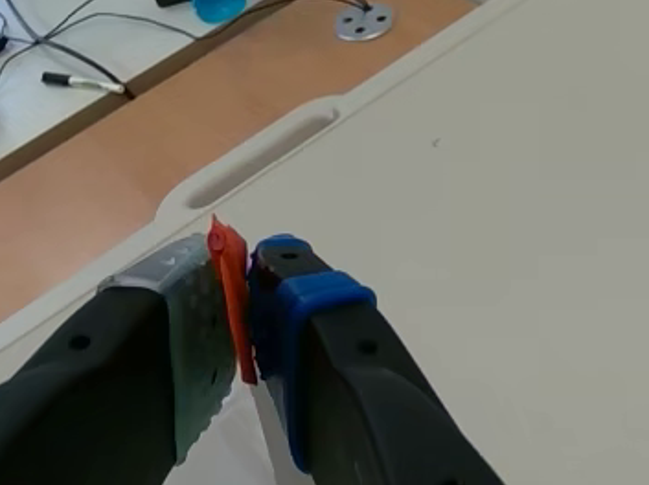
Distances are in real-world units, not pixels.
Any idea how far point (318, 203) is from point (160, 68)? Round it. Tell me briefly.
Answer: roughly 0.57 m
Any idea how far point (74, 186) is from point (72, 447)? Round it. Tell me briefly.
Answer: roughly 0.75 m
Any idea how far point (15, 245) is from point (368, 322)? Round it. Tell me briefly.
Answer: roughly 0.72 m
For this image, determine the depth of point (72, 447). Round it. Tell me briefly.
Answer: Estimated at 0.08 m.
